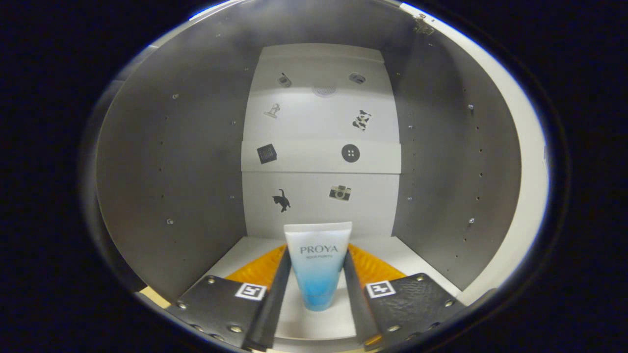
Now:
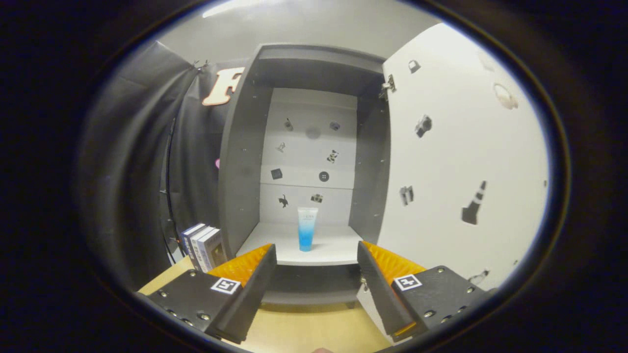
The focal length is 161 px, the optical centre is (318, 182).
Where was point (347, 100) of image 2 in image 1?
[367, 53]
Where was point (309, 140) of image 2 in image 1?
[320, 98]
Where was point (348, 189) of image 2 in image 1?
[393, 175]
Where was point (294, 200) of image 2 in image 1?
[300, 198]
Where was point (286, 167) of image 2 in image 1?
[284, 142]
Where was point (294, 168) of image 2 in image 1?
[297, 142]
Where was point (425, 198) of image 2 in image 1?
out of view
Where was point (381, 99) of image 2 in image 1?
[421, 35]
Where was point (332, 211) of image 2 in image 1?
[369, 213]
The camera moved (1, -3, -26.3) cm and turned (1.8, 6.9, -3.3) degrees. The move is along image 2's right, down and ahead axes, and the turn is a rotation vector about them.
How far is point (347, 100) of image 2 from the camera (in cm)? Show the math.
Match in image 1: (367, 53)
Lens distortion: too large to triangulate
Depth by eye ≈ 60.0 cm
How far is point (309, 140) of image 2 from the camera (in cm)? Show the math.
Match in image 1: (320, 98)
Lens distortion: too large to triangulate
Depth by eye ≈ 59.0 cm
